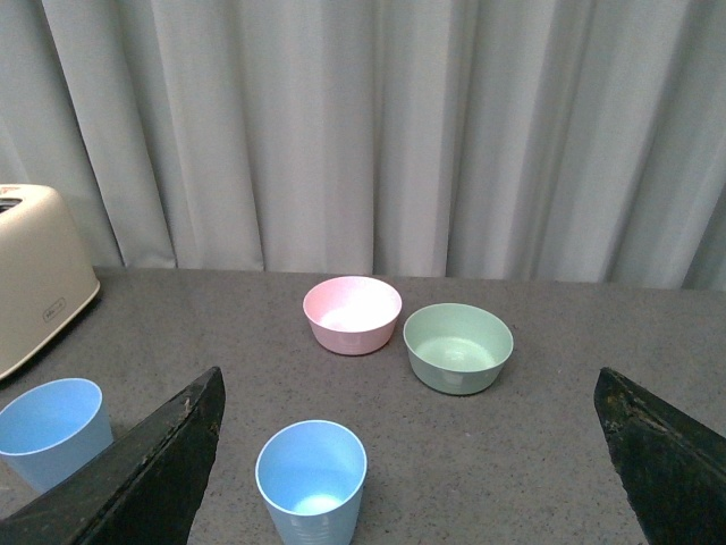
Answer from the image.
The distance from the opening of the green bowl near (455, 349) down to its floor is 4.4 cm.
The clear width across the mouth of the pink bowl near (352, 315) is 11.5 cm.
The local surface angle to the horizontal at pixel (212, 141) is 85°.
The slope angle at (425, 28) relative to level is 86°.
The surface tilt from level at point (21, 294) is 88°.
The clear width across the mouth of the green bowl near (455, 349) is 11.2 cm.
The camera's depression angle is 29°.
